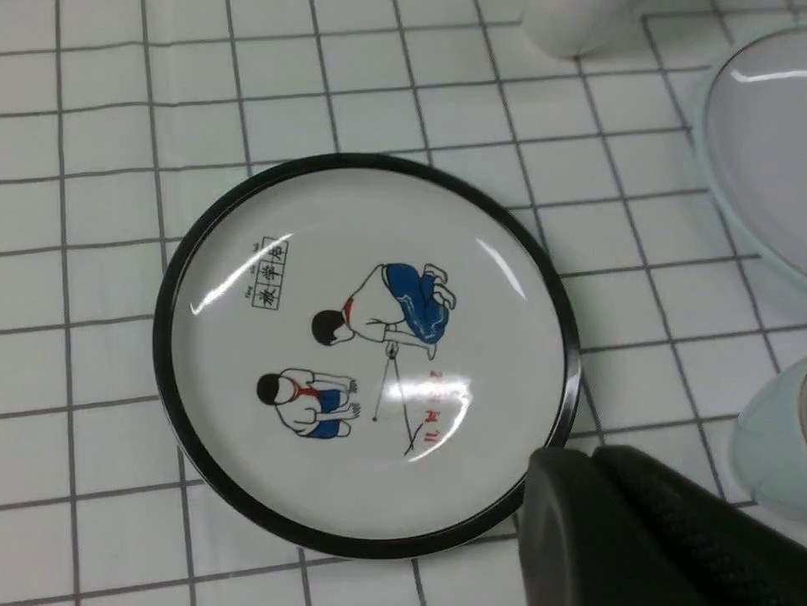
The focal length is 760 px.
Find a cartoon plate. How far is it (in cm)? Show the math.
Pixel: (225, 404)
Opposite edges: (246, 516), (481, 192)
Span in the image = √((481 - 246)² + (516 - 192)²) = 400 px
True span ≈ 18.6 cm
Distance from the camera = focal length · true span / span in the image = 760 · 18.6 / 400 = 35.3 cm
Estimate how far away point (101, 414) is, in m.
0.34
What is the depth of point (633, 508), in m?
0.10
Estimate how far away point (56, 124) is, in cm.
39.3
